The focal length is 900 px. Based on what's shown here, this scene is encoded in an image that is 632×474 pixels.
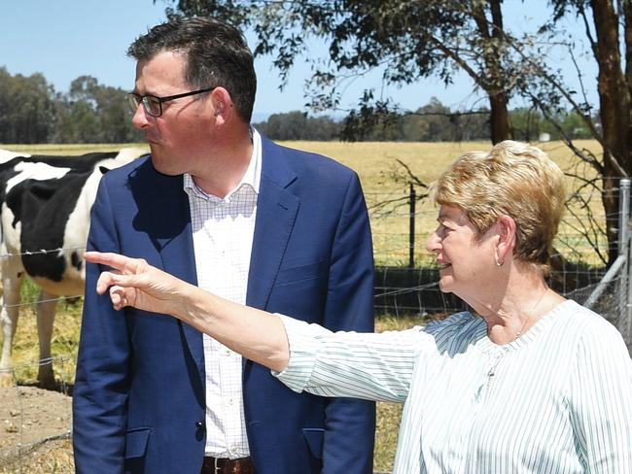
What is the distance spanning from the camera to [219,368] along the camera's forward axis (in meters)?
2.36

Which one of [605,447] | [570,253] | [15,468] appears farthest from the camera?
[570,253]

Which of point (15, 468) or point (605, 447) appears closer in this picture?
point (605, 447)

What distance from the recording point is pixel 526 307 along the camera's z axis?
1.94 m

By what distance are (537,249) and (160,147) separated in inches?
39.7

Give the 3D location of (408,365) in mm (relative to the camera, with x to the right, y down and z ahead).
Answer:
(215, 299, 2082)

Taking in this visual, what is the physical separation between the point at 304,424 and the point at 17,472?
2870 millimetres

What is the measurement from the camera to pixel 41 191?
740cm

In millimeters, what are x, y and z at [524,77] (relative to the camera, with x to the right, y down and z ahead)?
(2073, -1590, 8930)

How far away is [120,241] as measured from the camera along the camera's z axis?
2.40 meters

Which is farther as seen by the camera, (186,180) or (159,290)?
(186,180)

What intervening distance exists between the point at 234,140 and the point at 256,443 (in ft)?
2.66

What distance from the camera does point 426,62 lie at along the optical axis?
9.62 meters

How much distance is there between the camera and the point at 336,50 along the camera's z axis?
9648 mm

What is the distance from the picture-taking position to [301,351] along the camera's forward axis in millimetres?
2078

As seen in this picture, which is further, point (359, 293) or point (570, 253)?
point (570, 253)

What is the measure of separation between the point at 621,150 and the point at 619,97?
563 mm

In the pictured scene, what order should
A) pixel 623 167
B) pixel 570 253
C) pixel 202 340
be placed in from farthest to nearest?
1. pixel 570 253
2. pixel 623 167
3. pixel 202 340

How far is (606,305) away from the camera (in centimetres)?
668

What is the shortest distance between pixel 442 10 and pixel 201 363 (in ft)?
25.0

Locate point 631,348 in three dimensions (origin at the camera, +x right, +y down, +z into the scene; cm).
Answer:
(223, 79, 635)

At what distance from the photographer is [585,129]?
1170 centimetres

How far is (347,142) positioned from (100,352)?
896 cm
